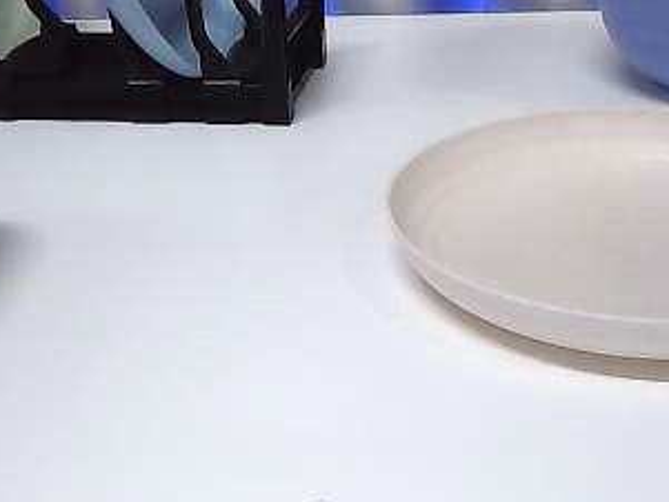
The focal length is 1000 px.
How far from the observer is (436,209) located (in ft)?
1.446

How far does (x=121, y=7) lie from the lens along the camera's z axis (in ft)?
1.746

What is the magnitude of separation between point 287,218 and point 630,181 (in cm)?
15.8

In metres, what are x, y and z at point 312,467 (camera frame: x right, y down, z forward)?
(-0.007, 0.067, 0.307)

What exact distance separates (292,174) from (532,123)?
12.1 centimetres

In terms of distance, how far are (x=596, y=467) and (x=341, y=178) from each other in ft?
0.801

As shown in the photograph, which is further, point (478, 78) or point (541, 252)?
point (478, 78)

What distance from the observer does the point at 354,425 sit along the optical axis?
1.069ft

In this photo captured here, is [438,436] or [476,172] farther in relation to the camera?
[476,172]

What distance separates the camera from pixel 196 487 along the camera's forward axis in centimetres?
30.1

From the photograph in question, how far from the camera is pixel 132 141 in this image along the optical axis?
0.574 meters

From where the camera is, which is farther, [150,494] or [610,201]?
[610,201]

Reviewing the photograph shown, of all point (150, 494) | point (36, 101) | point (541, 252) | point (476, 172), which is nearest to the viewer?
point (150, 494)

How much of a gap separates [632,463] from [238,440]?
0.123 m

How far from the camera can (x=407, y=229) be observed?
0.416 m

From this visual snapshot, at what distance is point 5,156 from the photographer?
0.558m

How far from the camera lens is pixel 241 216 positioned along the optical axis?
0.477m

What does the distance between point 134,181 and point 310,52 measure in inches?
7.32

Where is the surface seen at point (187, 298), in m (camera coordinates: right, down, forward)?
(-0.060, 0.019, 0.407)

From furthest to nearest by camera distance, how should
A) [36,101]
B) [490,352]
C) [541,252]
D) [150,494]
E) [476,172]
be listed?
[36,101]
[476,172]
[541,252]
[490,352]
[150,494]

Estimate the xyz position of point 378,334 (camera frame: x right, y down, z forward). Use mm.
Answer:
(17, 31, 375)

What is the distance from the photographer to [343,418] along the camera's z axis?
0.329 m

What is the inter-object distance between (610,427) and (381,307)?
107mm
